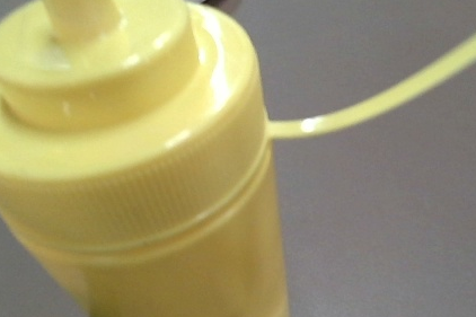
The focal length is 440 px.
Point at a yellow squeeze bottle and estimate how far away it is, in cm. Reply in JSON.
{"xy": [107, 121], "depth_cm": 7.6}
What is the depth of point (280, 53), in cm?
37.5
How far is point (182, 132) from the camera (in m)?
0.076
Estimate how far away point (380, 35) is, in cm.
37.8
